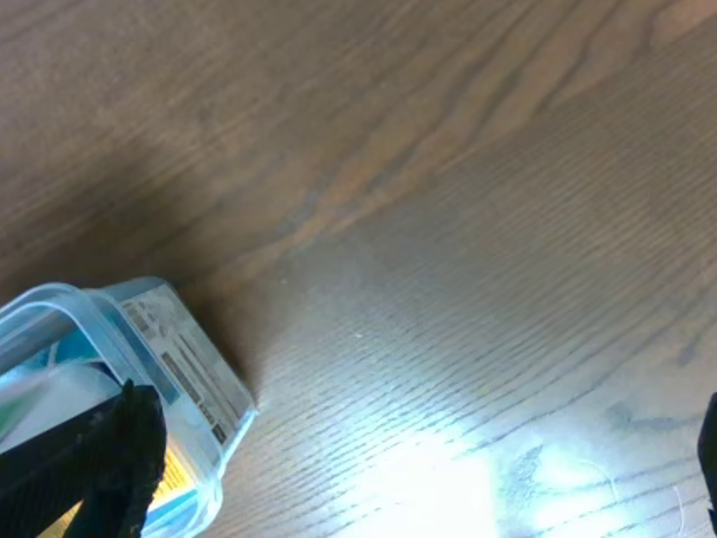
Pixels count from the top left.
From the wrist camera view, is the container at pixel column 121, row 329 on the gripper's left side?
Yes

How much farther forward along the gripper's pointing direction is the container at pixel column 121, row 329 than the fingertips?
About 15.0cm along the axis.

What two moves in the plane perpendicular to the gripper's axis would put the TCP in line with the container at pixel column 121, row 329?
It's 15.3cm to the left and 8.2cm down.

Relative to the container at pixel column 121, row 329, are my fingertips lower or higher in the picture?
In the picture, the fingertips appear lower than the container at pixel column 121, row 329.

